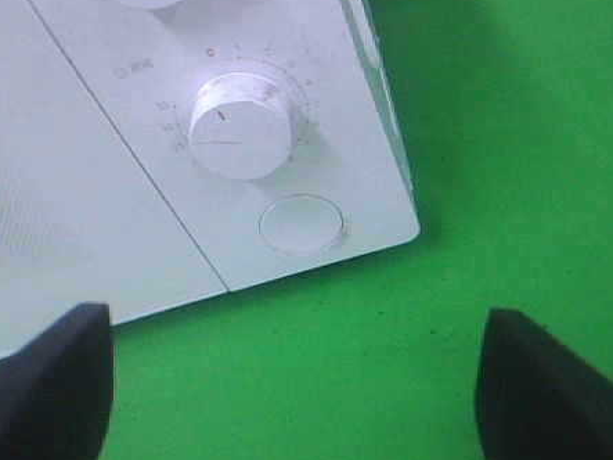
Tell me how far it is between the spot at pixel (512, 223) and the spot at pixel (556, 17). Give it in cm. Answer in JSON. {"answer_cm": 16.5}
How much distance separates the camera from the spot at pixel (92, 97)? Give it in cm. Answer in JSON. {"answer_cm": 24.3}
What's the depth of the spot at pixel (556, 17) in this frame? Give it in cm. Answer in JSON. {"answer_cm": 40.9}
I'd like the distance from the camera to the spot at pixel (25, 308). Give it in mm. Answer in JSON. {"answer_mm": 323}
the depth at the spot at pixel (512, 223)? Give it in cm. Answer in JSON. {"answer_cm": 31.6}
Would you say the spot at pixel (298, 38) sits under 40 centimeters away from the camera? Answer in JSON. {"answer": true}
